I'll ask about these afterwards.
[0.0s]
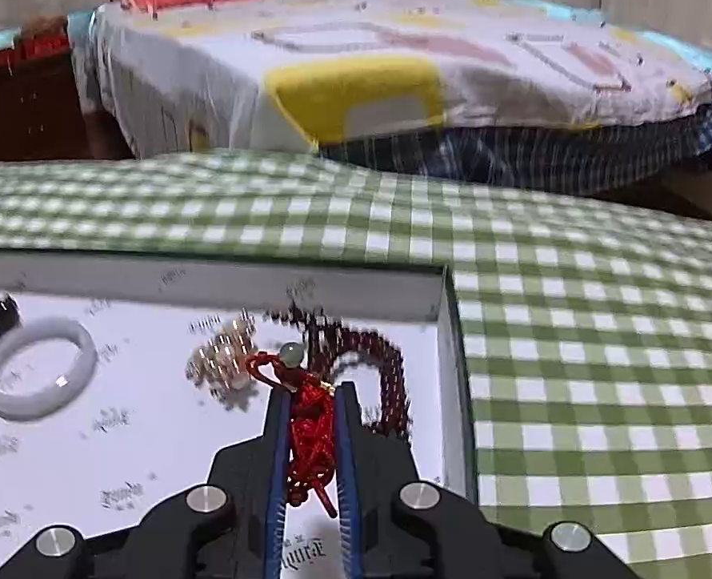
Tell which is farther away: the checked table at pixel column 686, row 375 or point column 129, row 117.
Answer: point column 129, row 117
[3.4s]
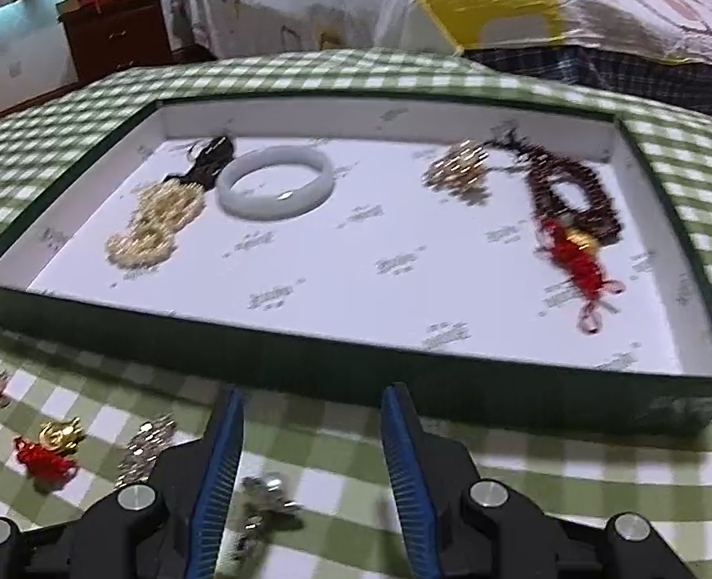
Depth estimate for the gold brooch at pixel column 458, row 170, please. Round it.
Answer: 26 cm
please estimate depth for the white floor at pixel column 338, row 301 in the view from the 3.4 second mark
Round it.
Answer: 21 cm
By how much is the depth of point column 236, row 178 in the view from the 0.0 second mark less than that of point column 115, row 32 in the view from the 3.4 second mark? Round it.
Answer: 129 cm
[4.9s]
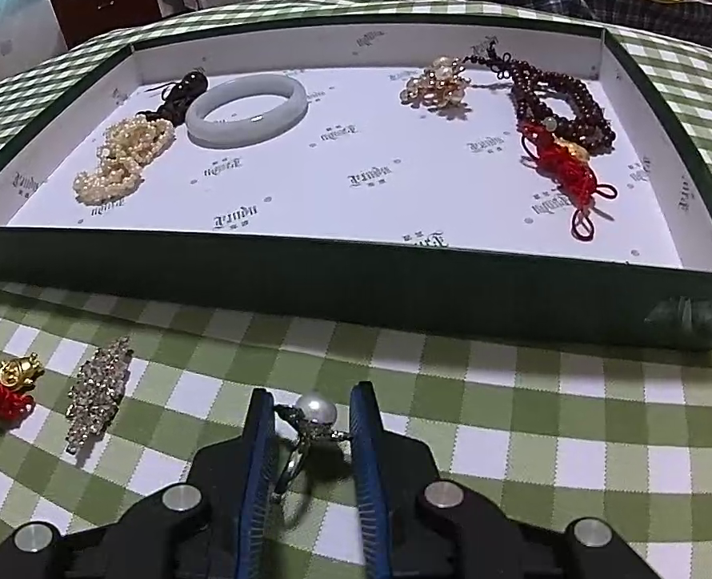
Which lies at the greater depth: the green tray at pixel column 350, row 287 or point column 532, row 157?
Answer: point column 532, row 157
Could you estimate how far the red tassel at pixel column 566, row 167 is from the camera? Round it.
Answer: 19 cm
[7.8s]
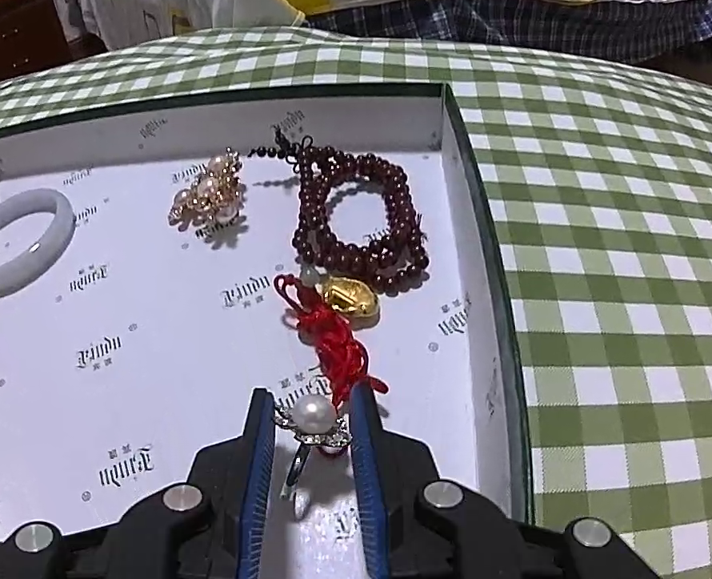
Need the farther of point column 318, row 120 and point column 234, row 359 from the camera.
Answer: point column 318, row 120
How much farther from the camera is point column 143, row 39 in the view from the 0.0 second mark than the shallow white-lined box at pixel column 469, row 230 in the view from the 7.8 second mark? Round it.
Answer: 75 cm
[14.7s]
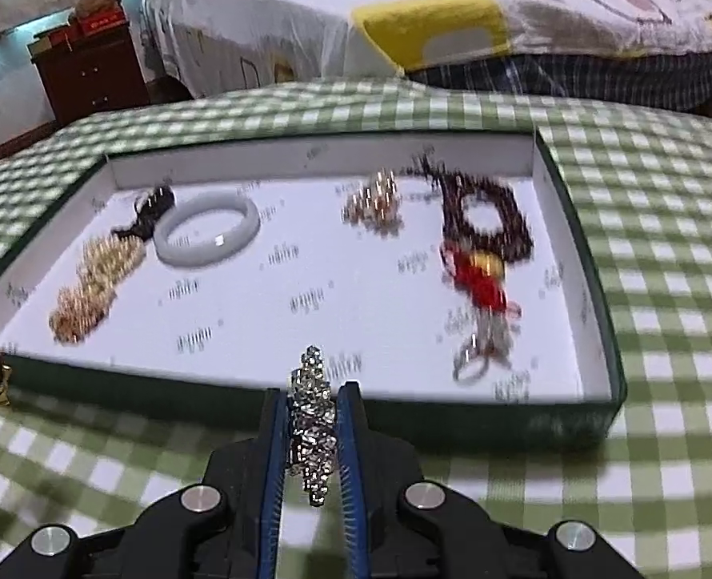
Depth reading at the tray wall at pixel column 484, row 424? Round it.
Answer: 16 cm
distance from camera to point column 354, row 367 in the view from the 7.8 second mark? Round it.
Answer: 14 cm
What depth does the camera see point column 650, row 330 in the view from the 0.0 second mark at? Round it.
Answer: 26 cm
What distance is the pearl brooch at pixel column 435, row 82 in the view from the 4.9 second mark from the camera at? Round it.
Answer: 24 cm
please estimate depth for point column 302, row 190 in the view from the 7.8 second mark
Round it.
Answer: 19 cm
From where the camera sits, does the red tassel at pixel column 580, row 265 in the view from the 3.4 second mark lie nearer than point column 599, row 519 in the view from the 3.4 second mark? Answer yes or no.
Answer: no
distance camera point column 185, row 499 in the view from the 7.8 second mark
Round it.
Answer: 7 cm
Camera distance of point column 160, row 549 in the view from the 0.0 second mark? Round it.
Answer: 6 cm
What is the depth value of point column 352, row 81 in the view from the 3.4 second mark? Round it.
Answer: 41 cm
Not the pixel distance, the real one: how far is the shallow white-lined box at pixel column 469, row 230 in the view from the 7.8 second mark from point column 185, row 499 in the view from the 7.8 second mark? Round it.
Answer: 13 cm
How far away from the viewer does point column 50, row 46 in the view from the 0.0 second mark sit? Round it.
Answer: 159 cm
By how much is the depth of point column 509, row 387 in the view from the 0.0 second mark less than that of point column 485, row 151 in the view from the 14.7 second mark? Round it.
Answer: 8 cm
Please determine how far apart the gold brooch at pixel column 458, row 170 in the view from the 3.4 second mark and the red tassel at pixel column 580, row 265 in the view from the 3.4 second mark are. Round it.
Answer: 9 cm
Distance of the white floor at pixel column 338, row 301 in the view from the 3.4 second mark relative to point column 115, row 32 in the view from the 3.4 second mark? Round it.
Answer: 212 cm
